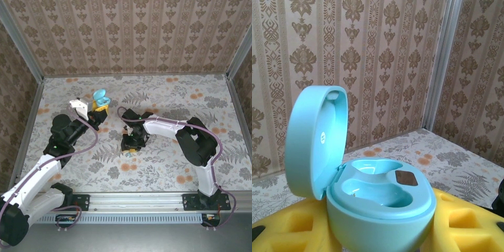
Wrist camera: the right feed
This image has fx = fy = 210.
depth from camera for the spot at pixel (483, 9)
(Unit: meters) 0.705
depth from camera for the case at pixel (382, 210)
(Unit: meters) 0.058
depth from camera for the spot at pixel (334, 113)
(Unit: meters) 0.100
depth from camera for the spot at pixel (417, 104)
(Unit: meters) 0.894
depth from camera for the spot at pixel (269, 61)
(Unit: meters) 0.470
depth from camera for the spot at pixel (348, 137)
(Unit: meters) 0.710
